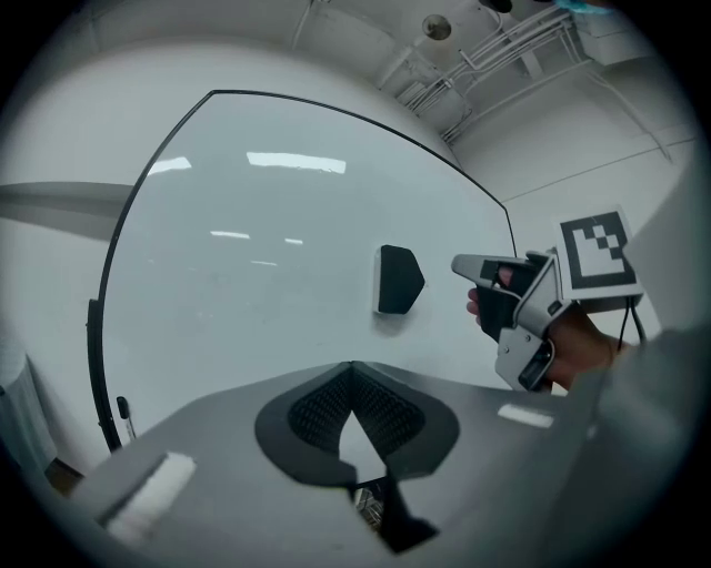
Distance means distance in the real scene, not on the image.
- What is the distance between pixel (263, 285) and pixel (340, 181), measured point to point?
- Best guess: 23.5 cm.
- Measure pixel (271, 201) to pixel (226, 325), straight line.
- ~20.2 cm
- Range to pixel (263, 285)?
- Looks like 22.1 cm.
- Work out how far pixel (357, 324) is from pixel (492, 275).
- 19.4 cm or so.
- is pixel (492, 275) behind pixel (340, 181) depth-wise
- nope
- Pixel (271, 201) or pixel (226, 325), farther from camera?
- Pixel (271, 201).
